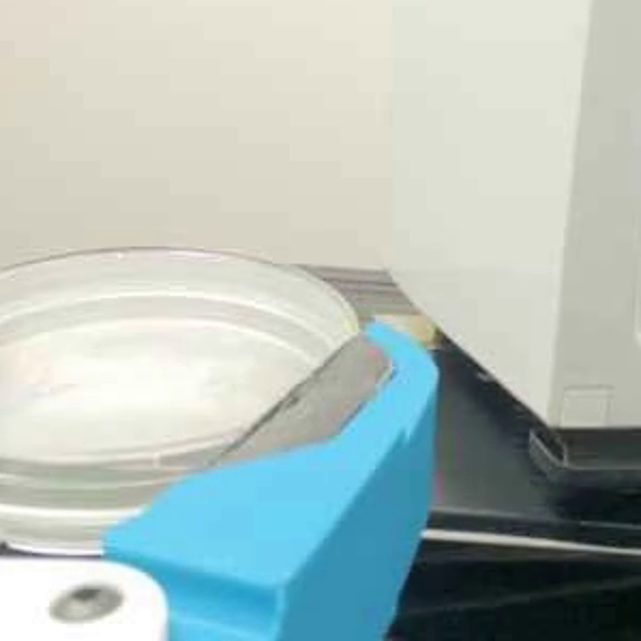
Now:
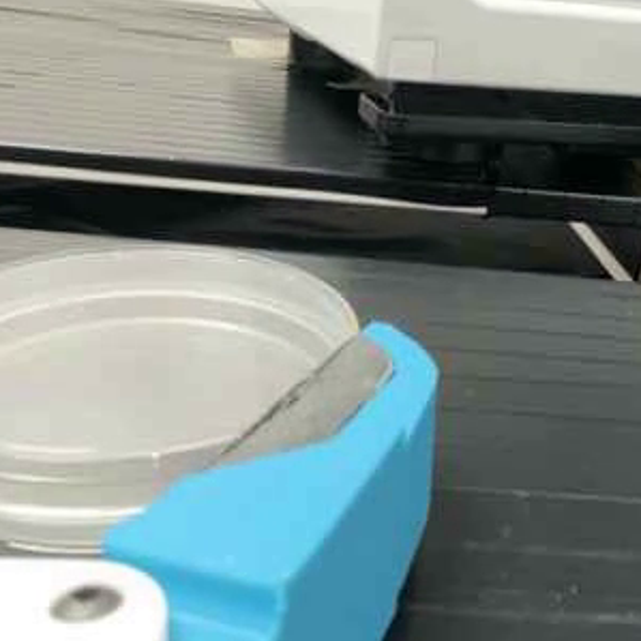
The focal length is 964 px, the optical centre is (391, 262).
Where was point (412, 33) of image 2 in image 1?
[586, 382]
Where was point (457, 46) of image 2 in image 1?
[629, 391]
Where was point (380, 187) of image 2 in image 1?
[551, 530]
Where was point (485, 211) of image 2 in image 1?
out of view
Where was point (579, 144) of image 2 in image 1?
out of view
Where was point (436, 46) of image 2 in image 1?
[607, 392]
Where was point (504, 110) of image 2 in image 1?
out of view
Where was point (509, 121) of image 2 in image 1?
out of view
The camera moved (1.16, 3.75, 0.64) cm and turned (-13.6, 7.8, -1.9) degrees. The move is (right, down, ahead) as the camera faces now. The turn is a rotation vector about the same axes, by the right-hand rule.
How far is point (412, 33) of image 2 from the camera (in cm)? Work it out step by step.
In image 1: (586, 382)
Lens distortion: small
With the camera's turn undone = (586, 382) rotated by (13.6, -7.8, 1.9) degrees = (451, 156)
Parallax in y = 156 − 33 = 123 px
Pixels from centre = 156 − 262 = -106 px
Depth = (focal length × move down − pixels from centre × move ahead) ÷ parallax = (964 × 3.75 − (-106) × 0.64) ÷ 123 = (3615 − (-67.84)) ÷ 123 = 3682.84 ÷ 123 = 29.9 cm
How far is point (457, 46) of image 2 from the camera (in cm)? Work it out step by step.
In image 1: (629, 391)
Lens distortion: small
With the camera's turn undone = (629, 391) rotated by (13.6, -7.8, 1.9) degrees = (492, 166)
Parallax in y = 166 − 46 = 120 px
Pixels from centre = 166 − 262 = -96 px
Depth = (focal length × move down − pixels from centre × move ahead) ÷ parallax = (964 × 3.75 − (-96) × 0.64) ÷ 120 = (3615 − (-61.44)) ÷ 120 = 3676.44 ÷ 120 = 30.6 cm
